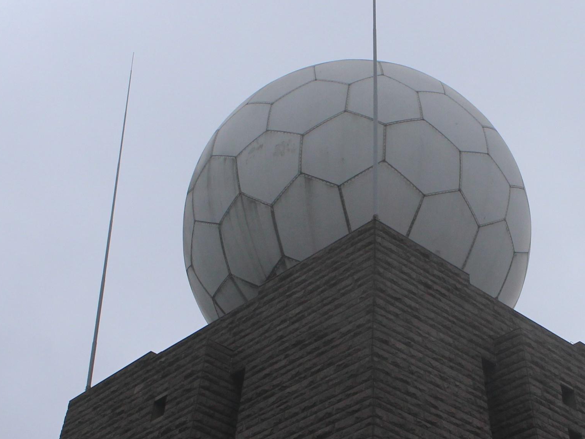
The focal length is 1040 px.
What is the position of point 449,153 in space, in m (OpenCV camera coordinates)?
(2.30, -0.96, 15.27)

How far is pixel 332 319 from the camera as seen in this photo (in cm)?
1240

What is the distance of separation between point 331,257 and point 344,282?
0.60 m

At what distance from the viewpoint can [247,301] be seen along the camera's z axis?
48.7ft

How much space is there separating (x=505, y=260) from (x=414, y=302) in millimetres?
3528

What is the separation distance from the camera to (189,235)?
16448 millimetres

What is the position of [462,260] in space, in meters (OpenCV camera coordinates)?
(2.47, 0.58, 15.06)

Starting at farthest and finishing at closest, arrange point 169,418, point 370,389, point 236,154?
point 236,154 → point 169,418 → point 370,389

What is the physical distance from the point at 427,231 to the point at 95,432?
5.42 m

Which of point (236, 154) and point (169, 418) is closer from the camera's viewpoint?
point (169, 418)

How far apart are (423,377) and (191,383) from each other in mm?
3211

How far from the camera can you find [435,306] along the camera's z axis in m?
13.0

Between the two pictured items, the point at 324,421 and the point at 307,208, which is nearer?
the point at 324,421

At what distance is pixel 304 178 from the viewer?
14.7 metres

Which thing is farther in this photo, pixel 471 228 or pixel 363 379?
pixel 471 228

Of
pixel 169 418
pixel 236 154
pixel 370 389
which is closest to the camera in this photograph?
pixel 370 389

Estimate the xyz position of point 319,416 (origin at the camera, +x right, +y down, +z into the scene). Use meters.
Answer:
(0.29, 2.20, 11.55)

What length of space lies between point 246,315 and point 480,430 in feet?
12.0

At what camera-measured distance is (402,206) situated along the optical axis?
14.4 m

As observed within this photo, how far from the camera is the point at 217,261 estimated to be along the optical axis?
15.7 meters

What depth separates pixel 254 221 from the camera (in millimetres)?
15069

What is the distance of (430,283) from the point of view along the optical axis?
13197 millimetres

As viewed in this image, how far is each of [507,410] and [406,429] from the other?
2.24 meters
